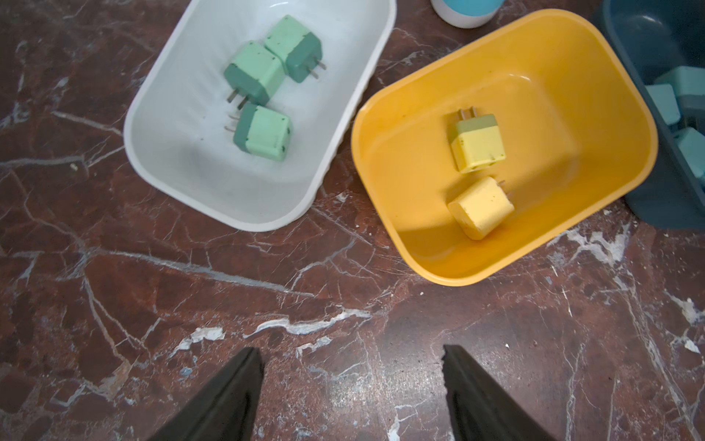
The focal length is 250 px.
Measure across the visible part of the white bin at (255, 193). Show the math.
Physical size ≈ 16.2 cm
Edge pixels: (166, 44), (345, 128)
Apparent size = √((345 - 166)² + (128 - 44)²) = 198 px
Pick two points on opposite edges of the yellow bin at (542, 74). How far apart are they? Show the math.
Physical size ≈ 16.3 cm
Edge pixels: (452, 54), (555, 236)
Apparent size = √((555 - 452)² + (236 - 54)²) = 209 px
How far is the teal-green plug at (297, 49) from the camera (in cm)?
25.0
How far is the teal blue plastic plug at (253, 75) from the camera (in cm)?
24.0
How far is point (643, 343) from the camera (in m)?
0.25
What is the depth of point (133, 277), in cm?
24.6
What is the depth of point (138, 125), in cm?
20.0
